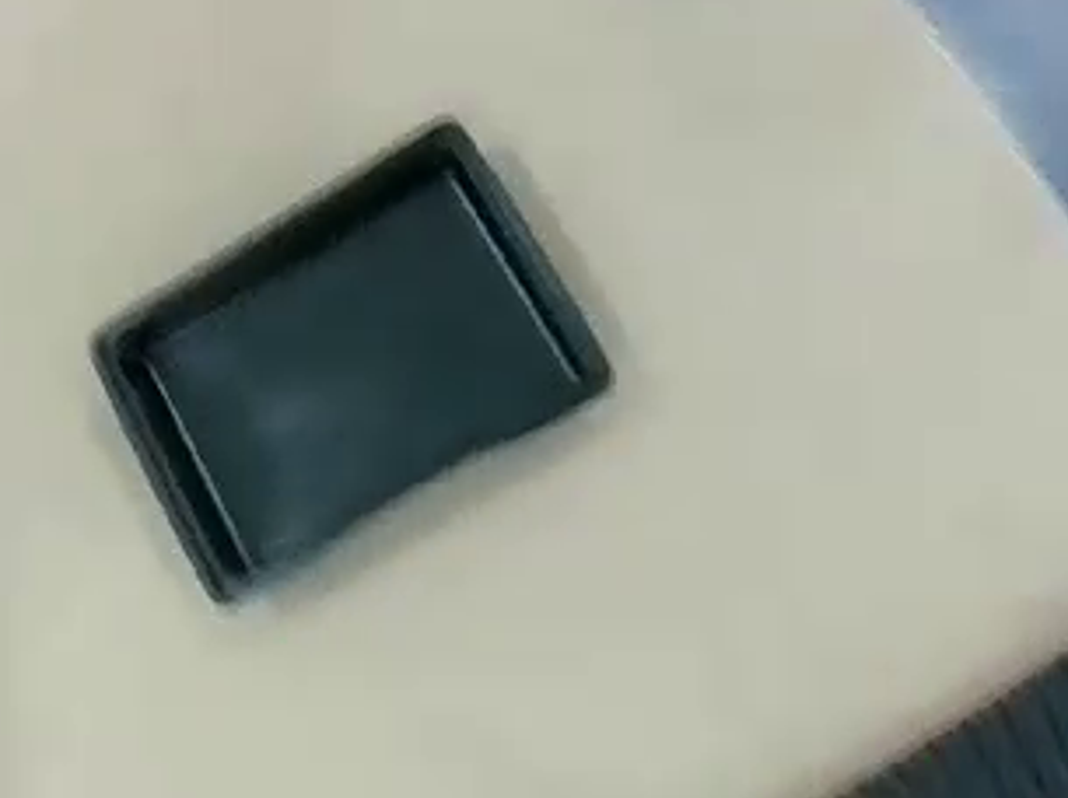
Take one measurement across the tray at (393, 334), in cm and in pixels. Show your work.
Actual size ~ 12.7 cm
Edges: (266, 224), (412, 483)
Size in the image = sqrt((412 - 266)**2 + (483 - 224)**2) = 297 px
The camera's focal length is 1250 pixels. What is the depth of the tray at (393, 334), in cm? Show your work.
Distance = focal length * actual size / size in the image = 1250 * 12.7 / 297 = 53.5 cm
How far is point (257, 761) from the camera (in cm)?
53.5
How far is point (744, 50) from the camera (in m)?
0.511
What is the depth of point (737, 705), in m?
0.492
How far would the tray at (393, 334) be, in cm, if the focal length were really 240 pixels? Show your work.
Distance = focal length * actual size / size in the image = 240 * 12.7 / 297 = 10.3 cm
